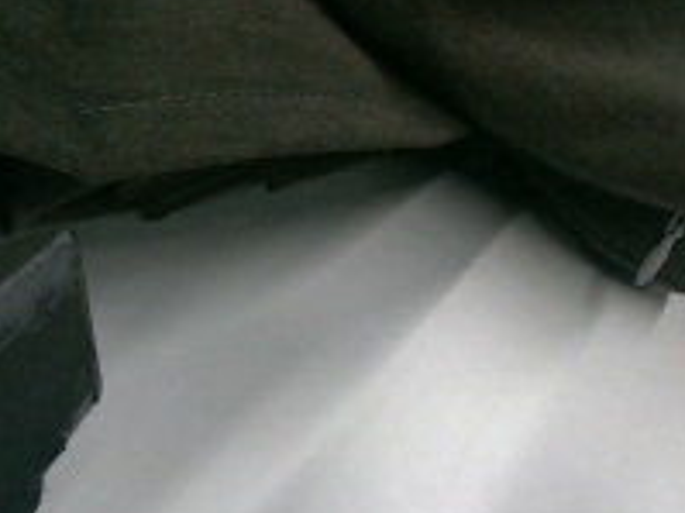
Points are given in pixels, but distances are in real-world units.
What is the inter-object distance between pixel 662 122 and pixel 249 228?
0.306ft

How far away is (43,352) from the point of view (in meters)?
0.077

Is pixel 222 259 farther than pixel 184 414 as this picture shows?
Yes

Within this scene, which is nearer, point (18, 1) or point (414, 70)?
point (18, 1)

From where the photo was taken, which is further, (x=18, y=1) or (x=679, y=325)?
(x=679, y=325)

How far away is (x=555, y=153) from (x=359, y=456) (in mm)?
73

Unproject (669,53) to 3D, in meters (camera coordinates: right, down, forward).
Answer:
(0.067, -0.041, 0.149)

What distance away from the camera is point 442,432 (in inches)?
5.59

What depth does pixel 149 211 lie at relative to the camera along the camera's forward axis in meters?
0.179

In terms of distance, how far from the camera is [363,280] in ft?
0.559

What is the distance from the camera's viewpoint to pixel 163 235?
17.3 cm

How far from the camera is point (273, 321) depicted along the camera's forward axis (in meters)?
0.158

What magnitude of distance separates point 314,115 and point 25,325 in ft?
0.241

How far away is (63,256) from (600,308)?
0.425 ft

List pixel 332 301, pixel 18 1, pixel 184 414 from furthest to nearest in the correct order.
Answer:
1. pixel 332 301
2. pixel 184 414
3. pixel 18 1

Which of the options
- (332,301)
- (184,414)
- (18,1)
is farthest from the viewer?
(332,301)

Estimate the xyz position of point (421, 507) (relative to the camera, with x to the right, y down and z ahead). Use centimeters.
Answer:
(1.4, 4.4, 13.0)

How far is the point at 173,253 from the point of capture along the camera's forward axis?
16.9 centimetres

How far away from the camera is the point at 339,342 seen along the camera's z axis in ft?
0.511

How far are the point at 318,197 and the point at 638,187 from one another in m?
0.079

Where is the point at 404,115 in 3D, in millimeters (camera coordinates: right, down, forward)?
(13, -29, 157)

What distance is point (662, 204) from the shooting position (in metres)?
0.143
